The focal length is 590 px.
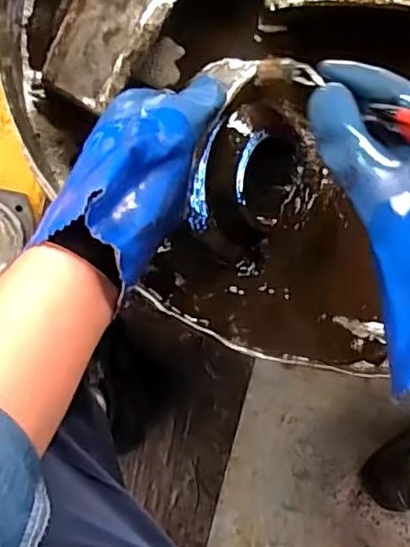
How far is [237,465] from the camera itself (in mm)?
841

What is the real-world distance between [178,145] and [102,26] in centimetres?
14.1

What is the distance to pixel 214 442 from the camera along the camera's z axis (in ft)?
2.778

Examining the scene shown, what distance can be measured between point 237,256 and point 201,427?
1.309ft

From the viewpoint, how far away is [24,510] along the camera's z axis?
318 mm

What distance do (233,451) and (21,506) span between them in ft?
1.837

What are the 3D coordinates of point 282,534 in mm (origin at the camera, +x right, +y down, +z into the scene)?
(115, 380, 834)

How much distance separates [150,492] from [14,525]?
57.5cm

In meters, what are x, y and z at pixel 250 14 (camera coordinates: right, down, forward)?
(0.043, -0.227, 0.530)

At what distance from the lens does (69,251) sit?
355mm

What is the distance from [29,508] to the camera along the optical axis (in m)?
0.322

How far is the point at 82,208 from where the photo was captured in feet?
1.103

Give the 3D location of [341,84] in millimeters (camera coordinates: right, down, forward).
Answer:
(95, -128, 402)

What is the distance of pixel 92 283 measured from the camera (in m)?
0.357

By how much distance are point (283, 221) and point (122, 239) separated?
0.687ft

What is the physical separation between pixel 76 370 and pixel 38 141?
0.243 m

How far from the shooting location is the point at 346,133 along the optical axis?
375mm

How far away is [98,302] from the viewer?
1.188 feet
